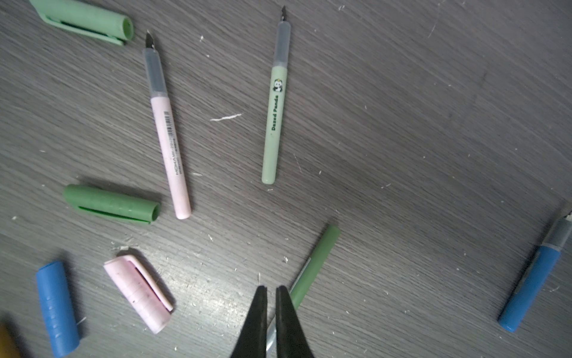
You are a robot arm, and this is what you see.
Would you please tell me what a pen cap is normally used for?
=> A pen cap covers the tip of a pen to protect it and keep the ink from drying out.
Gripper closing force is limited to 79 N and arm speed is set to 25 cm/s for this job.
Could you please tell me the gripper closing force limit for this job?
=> 79 N
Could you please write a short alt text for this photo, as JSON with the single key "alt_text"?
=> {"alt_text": "Uncapped pens and loose pen caps scattered on a scratched grey wood-grain surface, with dark gripper fingers at the bottom edge."}
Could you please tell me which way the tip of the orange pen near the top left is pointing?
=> That pen is pink; its tip points up.
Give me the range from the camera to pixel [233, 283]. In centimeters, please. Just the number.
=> 15.6
